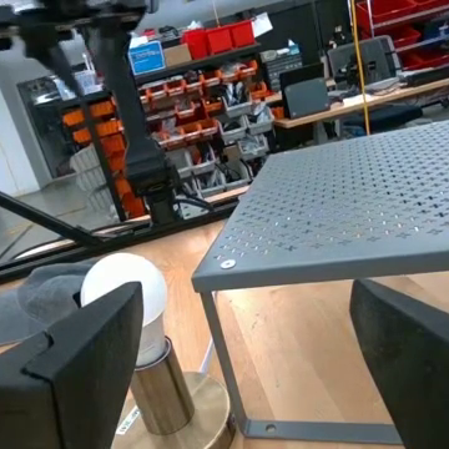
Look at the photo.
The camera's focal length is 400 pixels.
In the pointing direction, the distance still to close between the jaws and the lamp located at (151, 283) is 6 inches.
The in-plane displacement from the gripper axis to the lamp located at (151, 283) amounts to 2 inches left and 3 inches down.
